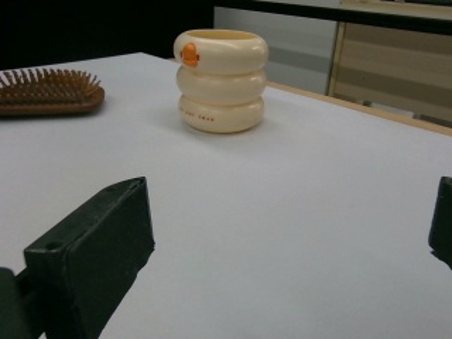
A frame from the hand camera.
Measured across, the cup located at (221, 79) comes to 9.7 centimetres.
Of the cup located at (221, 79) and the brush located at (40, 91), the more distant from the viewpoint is the brush.
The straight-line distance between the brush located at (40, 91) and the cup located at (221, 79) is 22.9 centimetres.
